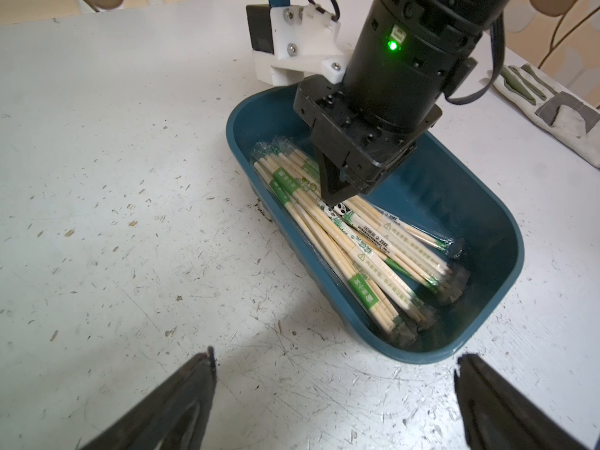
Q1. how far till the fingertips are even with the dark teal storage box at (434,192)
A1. 7.4 in

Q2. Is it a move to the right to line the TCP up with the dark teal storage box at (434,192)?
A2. Yes

